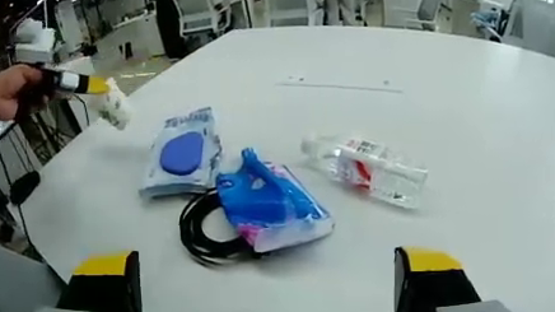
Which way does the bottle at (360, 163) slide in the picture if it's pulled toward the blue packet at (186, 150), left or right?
Left.
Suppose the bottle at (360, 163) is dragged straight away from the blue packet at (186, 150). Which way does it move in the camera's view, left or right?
Right.
